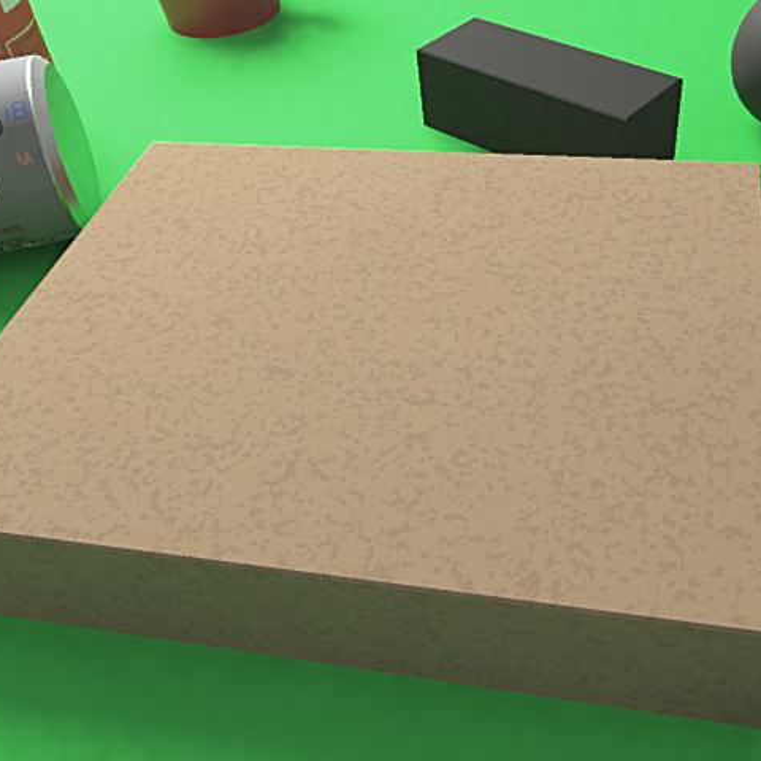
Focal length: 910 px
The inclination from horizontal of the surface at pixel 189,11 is 84°.
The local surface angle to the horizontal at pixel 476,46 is 0°.
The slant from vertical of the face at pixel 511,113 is 0°.
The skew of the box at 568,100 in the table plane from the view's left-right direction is 45°.
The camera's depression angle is 44°.
